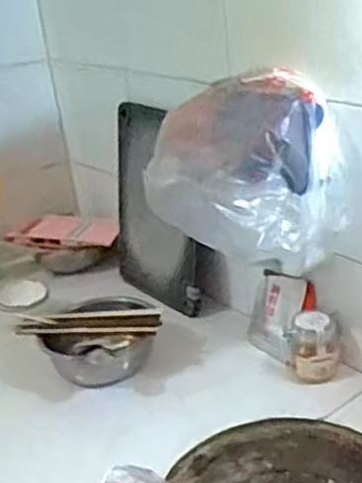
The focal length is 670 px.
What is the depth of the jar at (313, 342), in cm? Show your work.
Edge pixels: (316, 309), (316, 383)
True span ≈ 12.3 cm
Apparent span = 383 - 309 = 74 px
Distance = focal length · true span / apparent span = 670 · 12.3 / 74 = 111.4 cm
